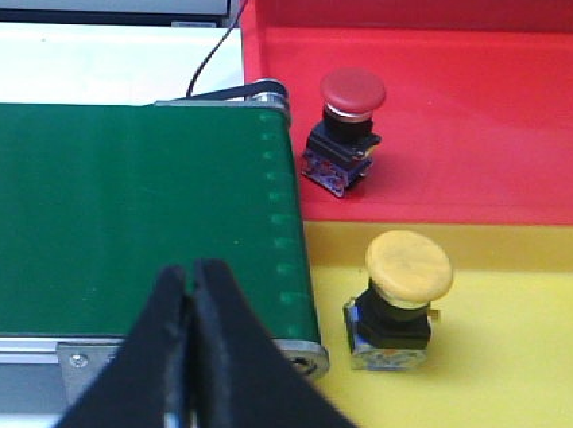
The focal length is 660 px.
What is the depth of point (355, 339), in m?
0.329
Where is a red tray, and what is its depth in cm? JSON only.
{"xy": [500, 116], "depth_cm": 48.4}
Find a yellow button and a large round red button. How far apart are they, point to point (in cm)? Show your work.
Yellow button: at (410, 268), depth ≈ 29.2 cm
Large round red button: at (353, 90), depth ≈ 38.1 cm
Offset in the image plane ≈ 8.5 cm
Depth offset = 38.1 − 29.2 = 8.9 cm
Straight-line distance = √(offset in the image plane² + depth offset²) = √(8.5² + 8.9²) = 12.3 cm
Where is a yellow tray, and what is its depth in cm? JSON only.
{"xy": [515, 392], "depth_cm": 33.0}
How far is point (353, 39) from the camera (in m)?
0.553
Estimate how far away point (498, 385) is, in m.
0.333
